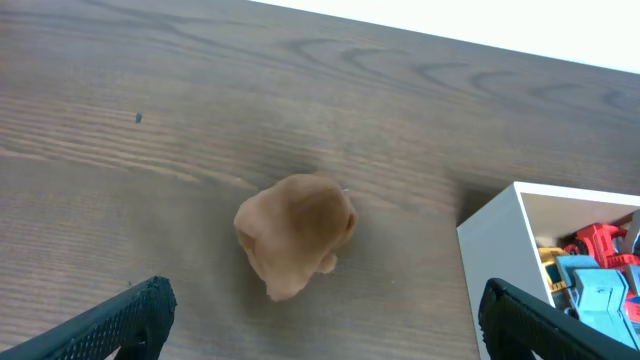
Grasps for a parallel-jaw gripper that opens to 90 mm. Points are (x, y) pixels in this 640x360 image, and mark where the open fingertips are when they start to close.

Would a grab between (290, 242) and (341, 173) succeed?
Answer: No

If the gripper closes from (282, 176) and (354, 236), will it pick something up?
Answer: Yes

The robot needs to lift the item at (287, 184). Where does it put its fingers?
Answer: [[250, 193], [330, 257]]

